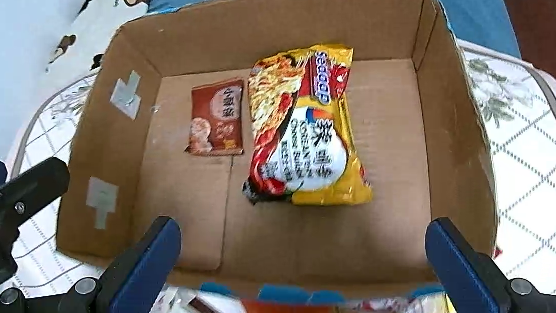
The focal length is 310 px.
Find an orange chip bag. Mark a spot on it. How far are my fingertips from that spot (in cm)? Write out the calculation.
Where the fingertips would meet: pixel (305, 214), depth ≈ 12.9 cm
Orange chip bag: pixel (305, 159), depth ≈ 26.3 cm
Forward = object depth − fingertip depth = 26.3 − 12.9 = 13.4 cm
Right of the fingertips ≈ 0.0 cm
Down from the fingertips ≈ -1.1 cm
Total distance = √(forward² + right² + down²) = √(13.4² + 0.0² + (-1.1)²) = 13.4 cm
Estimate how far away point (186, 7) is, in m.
0.27
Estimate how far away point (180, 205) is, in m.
0.30
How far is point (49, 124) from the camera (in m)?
0.38
